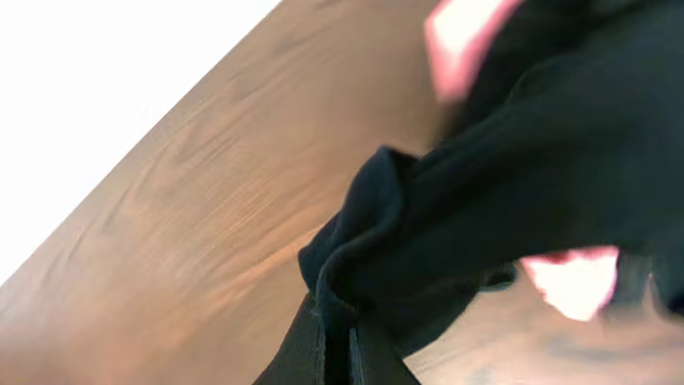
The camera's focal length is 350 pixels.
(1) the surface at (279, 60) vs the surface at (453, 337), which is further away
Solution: The farther one is the surface at (279, 60).
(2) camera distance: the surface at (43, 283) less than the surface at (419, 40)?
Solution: No
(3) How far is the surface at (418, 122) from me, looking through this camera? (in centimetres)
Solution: Roughly 36.4 cm from the viewpoint.
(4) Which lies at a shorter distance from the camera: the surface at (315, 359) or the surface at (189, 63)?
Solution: The surface at (315, 359) is closer to the camera.
